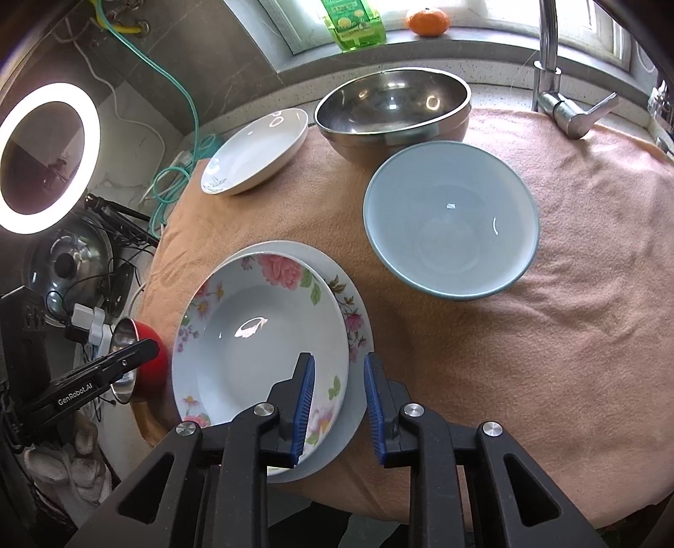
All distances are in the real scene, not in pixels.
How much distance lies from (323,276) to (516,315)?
14.7 cm

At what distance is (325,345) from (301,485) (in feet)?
0.404

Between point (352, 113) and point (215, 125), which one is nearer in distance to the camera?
point (352, 113)

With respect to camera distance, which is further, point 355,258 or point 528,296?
point 355,258

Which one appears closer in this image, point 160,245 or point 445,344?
point 445,344

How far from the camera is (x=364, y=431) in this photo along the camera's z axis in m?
0.168

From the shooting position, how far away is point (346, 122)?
0.716 feet

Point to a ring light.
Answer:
[46,155]

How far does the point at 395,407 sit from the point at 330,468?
13.2 cm

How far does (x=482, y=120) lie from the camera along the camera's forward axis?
0.718ft

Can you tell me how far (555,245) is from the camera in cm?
15.4

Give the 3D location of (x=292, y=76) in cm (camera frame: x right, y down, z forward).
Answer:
(-9.1, -42.1, 37.2)

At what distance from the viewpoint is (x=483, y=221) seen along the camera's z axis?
153 mm

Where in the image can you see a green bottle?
(354, 21)

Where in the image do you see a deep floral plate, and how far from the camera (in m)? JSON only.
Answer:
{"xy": [257, 337], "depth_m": 0.218}

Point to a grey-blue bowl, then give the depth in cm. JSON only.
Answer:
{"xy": [450, 219], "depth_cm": 16.3}

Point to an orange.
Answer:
(428, 21)

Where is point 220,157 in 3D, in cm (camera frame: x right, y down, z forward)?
(-19.1, -21.8, 34.8)

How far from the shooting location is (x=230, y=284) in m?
0.223

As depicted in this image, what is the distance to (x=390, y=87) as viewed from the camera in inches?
8.20

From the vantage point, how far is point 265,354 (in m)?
0.208

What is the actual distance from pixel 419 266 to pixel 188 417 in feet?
0.738

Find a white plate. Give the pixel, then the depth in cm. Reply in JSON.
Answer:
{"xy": [257, 155], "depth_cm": 33.9}
